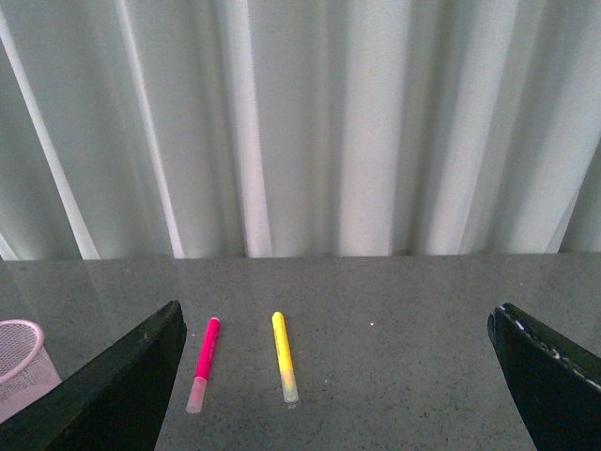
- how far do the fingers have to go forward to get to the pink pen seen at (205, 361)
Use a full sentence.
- The remaining forward travel before the fingers are even with the pink pen seen at (205, 361) is 23.0 cm.
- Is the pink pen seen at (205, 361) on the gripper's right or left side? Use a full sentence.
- From the hand's current position, the pink pen seen at (205, 361) is to the left.
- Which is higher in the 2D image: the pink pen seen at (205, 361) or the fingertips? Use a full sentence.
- In the 2D image, the fingertips appear higher than the pink pen seen at (205, 361).
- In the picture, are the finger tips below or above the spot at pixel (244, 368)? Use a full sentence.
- The finger tips appear above the spot at pixel (244, 368) in the picture.
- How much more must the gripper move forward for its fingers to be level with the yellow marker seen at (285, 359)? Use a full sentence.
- For the fingertips to be even with the yellow marker seen at (285, 359), the arm must advance 23.3 cm.
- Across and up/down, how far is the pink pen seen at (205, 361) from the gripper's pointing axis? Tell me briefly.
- Shift 12.3 cm left and 28.9 cm down.
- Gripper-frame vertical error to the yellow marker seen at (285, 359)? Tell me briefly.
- Go 28.7 cm down.
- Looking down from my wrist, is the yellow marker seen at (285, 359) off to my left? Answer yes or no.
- Yes.
